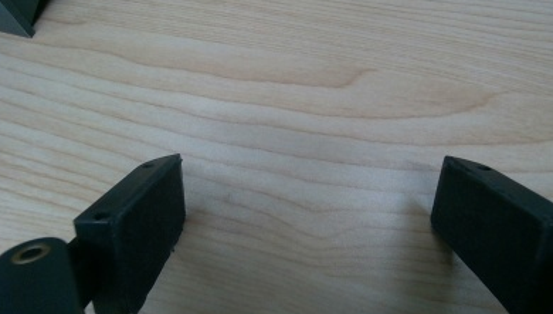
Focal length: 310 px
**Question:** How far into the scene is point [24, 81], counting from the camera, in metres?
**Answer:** 0.131m

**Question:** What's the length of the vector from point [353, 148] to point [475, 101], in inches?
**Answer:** 2.2in

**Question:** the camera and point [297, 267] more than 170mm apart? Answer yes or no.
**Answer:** no

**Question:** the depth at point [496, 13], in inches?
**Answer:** 5.8in

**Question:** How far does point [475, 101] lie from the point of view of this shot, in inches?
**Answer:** 4.9in

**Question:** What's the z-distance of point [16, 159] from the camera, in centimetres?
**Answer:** 11.3cm

